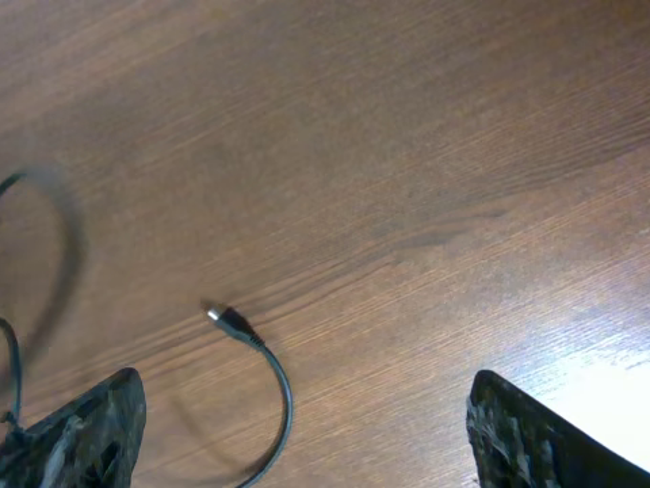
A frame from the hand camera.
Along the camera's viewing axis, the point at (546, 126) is 38.4 cm out.
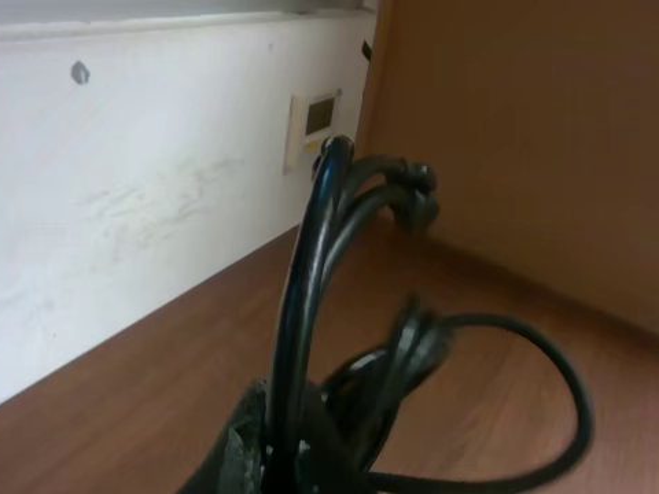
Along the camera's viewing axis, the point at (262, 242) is 78.4 cm out.
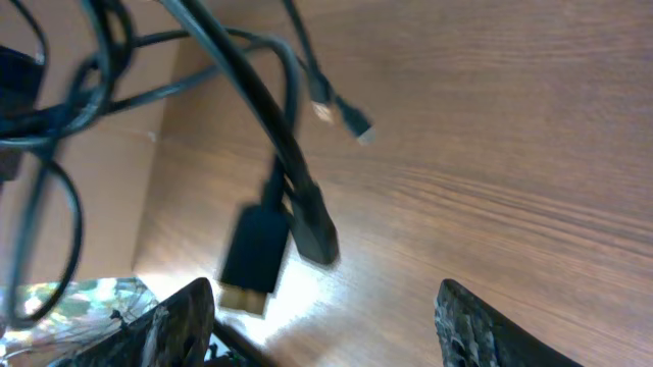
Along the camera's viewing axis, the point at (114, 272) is 91.0 cm out.
